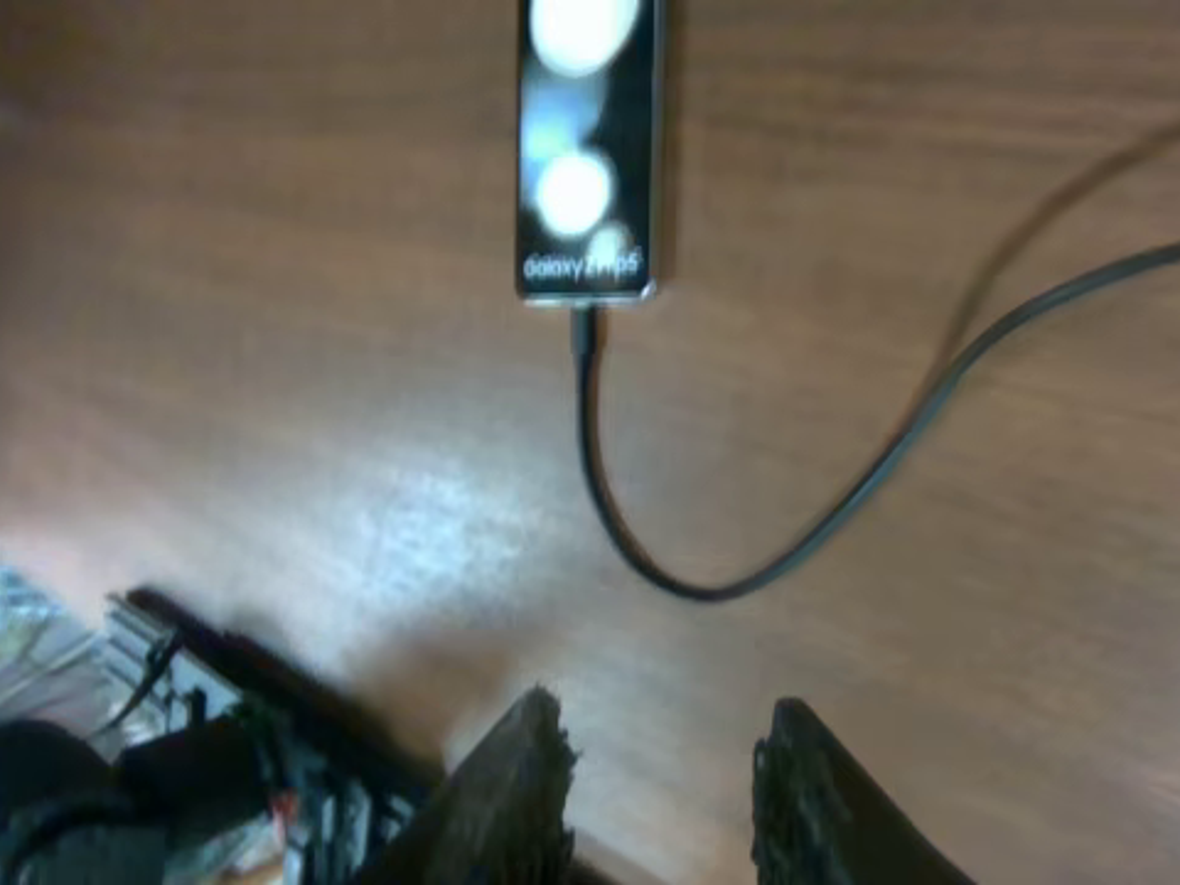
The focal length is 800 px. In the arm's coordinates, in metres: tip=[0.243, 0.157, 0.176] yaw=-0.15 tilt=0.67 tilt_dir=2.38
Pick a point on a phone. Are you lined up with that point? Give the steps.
Phone: pixel (591, 40)
Going straight down, the gripper lands at: (995, 521)
Offset right in the picture ~ -0.156 m
Offset up in the picture ~ 0.182 m
Picture right, in the arm's axes = (cos(yaw), sin(yaw)) = (cos(-0.15), sin(-0.15)) = (0.989, -0.149)
Picture up, in the arm's axes = (-sin(yaw), cos(yaw)) = (0.149, 0.989)
Move = offset right * picture right + offset up * picture up = -0.156 * (0.989, -0.149) + 0.182 * (0.149, 0.989) = (-0.127, 0.203) m
Goal = tip + move = (0.243, 0.157) + (-0.127, 0.203) = (0.116, 0.360) m
Distance to move = sqrt((-0.127)**2 + 0.203**2) = 0.239 m
Lined up (within 0.02 m)? 0.239 >= 0.02, so no
